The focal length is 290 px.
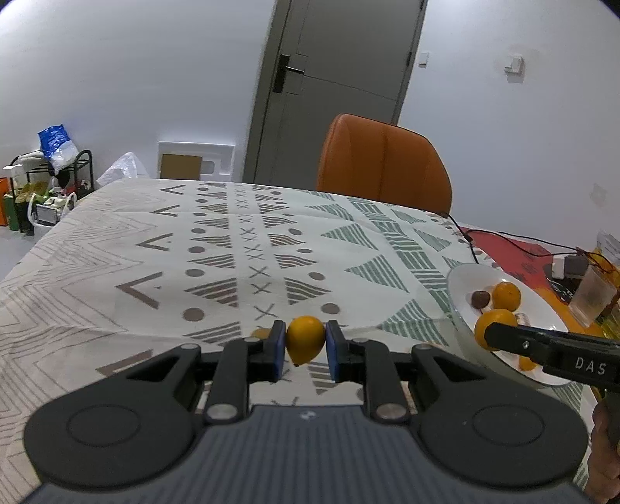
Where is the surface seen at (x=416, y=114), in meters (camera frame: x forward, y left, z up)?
(1.458, -0.639, 0.851)

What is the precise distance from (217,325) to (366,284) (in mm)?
167

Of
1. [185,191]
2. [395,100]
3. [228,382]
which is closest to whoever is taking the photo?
[228,382]

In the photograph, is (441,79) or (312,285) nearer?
(312,285)

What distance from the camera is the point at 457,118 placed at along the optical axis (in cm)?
113.6

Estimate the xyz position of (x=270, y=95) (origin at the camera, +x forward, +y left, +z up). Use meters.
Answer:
(1.423, 0.210, 0.917)

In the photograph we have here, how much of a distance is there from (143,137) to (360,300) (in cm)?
166.7

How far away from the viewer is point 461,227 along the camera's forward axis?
598 mm

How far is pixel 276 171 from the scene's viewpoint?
1684 mm

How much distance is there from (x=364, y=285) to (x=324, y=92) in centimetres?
152.5

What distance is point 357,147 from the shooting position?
0.74m

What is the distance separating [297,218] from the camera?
0.41 m

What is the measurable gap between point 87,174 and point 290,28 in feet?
4.86

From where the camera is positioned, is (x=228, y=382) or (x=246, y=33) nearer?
(x=228, y=382)

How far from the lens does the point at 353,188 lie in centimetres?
76.0

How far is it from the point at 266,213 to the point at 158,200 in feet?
0.55

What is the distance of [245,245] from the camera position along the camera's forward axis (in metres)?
0.33

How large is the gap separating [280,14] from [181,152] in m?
0.97

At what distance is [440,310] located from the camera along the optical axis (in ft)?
1.00

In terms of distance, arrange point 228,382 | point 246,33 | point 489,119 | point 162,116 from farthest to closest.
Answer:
point 162,116 → point 246,33 → point 489,119 → point 228,382

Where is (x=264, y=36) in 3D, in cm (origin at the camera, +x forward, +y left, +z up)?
(122.3, 23.7, 121.8)

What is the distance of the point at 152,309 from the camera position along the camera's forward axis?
21.7 cm

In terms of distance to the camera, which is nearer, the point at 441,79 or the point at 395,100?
the point at 441,79
